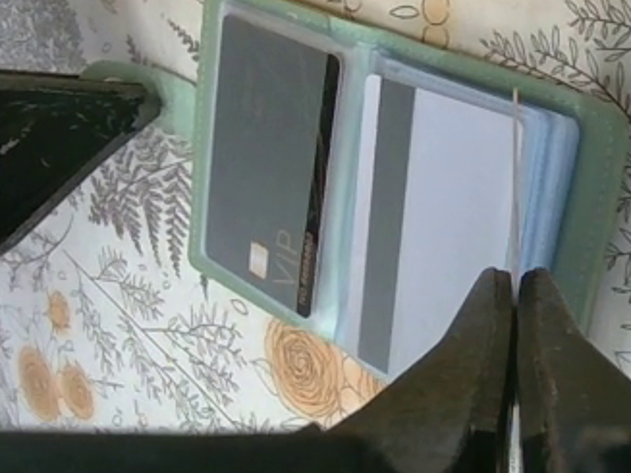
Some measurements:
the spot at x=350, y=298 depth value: 26 centimeters
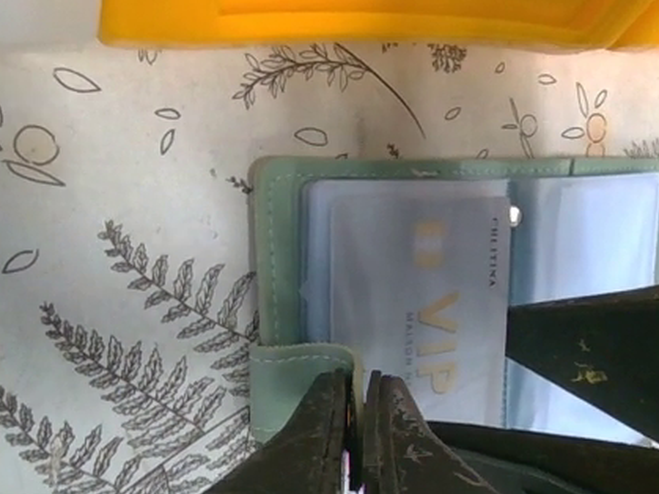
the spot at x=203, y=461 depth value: 15 centimeters
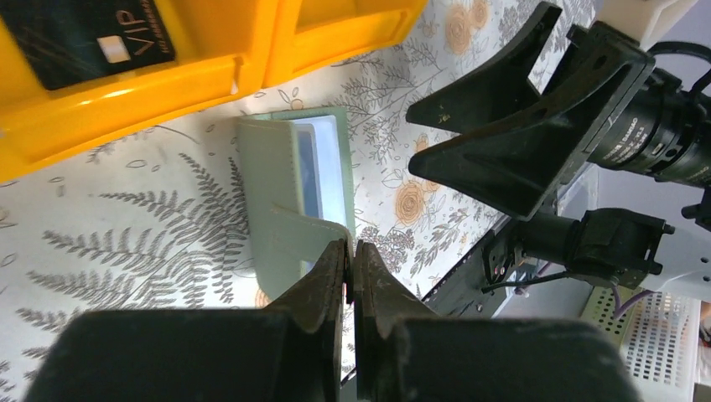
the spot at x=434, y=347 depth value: 3 centimeters
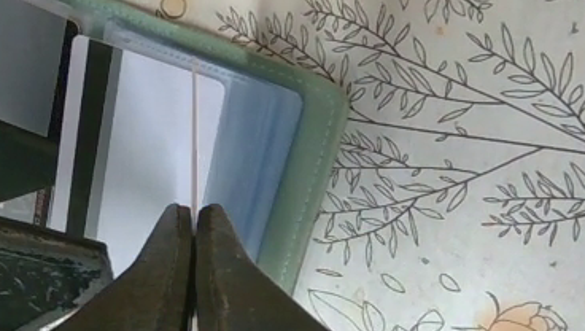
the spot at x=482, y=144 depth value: 18 centimeters
